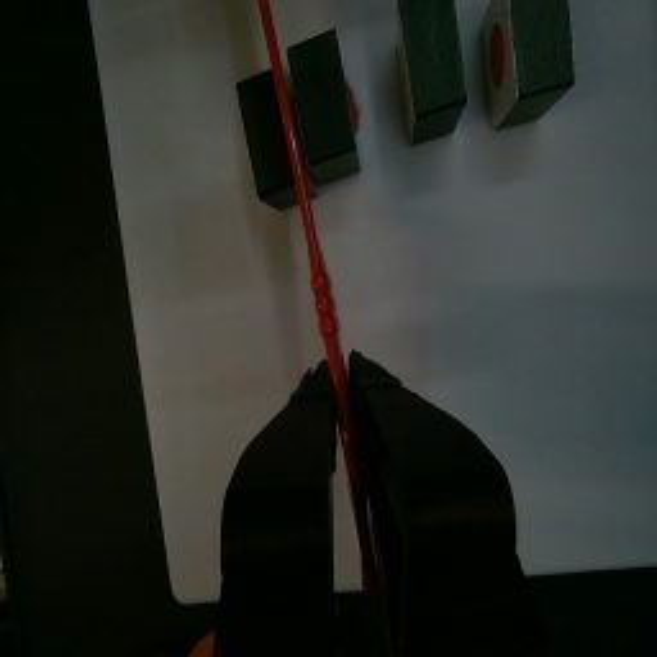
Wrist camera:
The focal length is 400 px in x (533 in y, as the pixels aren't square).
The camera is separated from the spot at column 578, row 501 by 177 mm.
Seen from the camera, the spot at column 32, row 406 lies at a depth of 209 mm.
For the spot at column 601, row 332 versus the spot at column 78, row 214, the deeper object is the spot at column 78, row 214.
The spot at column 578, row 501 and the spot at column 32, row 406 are 271 mm apart.
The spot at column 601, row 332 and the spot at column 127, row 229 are 219 mm apart.
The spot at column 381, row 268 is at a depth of 179 mm.
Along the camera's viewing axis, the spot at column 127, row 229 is 193 mm out.
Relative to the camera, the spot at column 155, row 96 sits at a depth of 186 mm.
